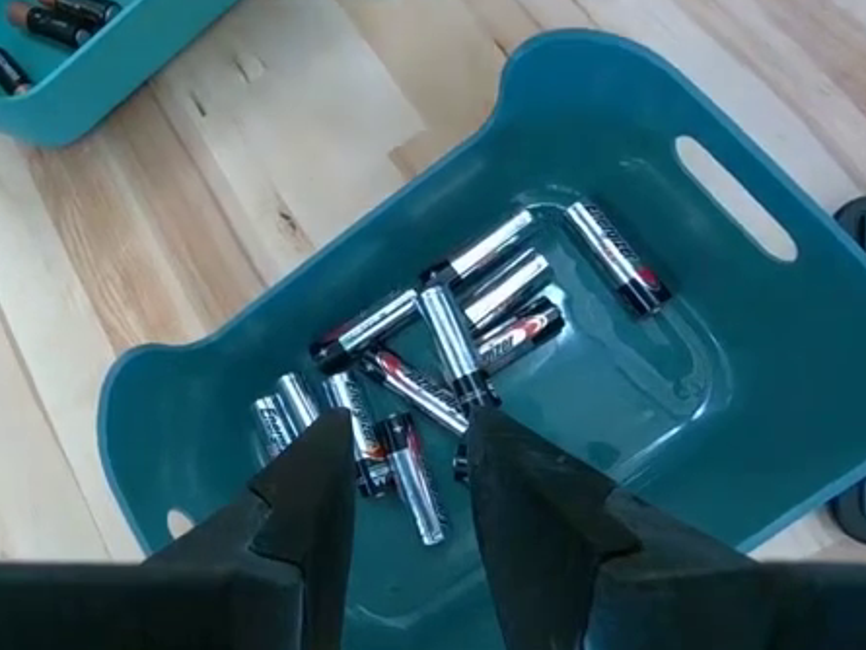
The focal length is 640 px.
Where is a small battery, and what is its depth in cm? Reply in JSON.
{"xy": [635, 279], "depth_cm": 22.8}
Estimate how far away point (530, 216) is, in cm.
24.2
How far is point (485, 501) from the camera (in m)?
0.094
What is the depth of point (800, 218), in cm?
16.3
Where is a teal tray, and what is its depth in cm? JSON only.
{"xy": [734, 401], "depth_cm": 21.9}
